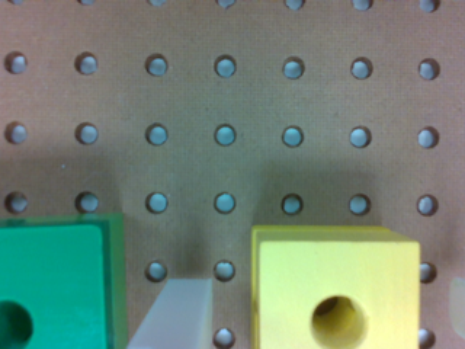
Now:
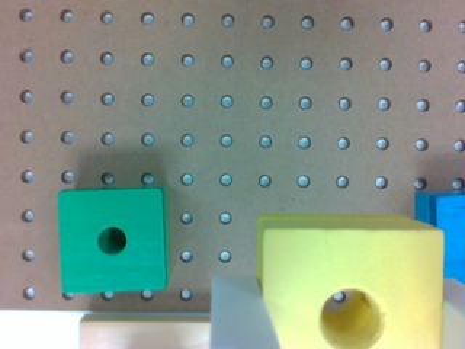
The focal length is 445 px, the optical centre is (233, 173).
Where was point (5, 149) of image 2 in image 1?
out of view
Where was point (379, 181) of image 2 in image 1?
out of view
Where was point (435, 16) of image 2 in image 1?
out of view
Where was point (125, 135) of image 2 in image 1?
[47, 127]
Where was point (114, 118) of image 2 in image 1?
[26, 96]
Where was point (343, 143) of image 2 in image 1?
[428, 138]
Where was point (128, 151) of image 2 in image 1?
[52, 155]
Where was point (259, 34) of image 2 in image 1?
out of view
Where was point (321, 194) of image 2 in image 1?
[392, 227]
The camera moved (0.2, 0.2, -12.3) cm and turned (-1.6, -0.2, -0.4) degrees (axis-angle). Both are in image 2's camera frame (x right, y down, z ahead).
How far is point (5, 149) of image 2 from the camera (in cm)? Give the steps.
Same point in image 1: out of view, so can't triangulate
Depth ≈ 28.5 cm
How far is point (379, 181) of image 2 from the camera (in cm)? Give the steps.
Same point in image 1: out of view, so can't triangulate
Depth ≈ 29.4 cm
